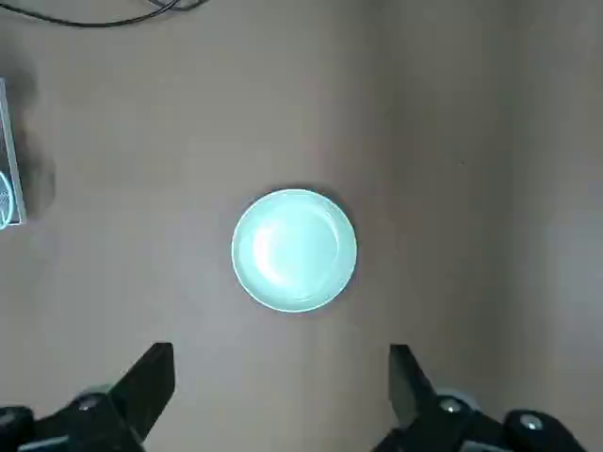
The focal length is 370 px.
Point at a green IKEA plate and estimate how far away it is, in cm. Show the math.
Pixel: (294, 239)
Endpoints: (232, 250), (356, 250)
Size in pixels = 356 - 232 = 124 px
Physical size ≈ 20.2 cm
Depth = focal length · physical size / size in pixels = 370 · 20.2 / 124 = 60.3 cm
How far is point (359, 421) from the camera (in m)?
0.637
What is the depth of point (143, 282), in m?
0.609
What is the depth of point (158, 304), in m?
0.613
